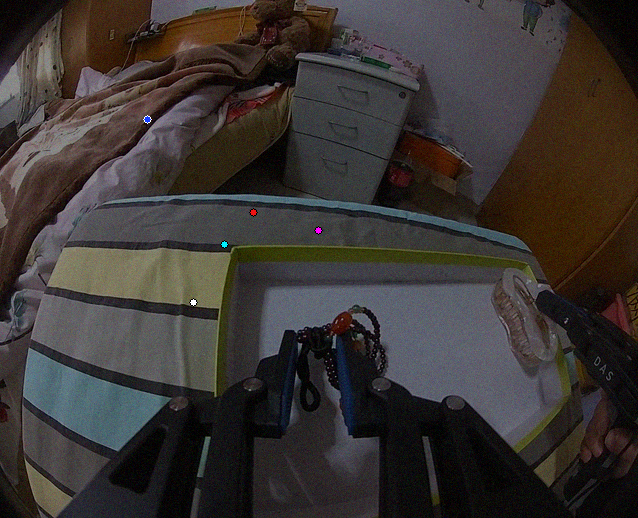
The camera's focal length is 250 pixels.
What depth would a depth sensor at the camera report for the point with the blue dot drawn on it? approx. 36.7 centimeters
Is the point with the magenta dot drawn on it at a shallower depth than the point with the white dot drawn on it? no
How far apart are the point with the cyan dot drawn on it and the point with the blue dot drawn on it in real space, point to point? approx. 48.6 centimeters
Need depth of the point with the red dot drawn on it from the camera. approx. 19.7 centimeters
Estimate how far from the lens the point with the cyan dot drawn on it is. approx. 17.4 centimeters
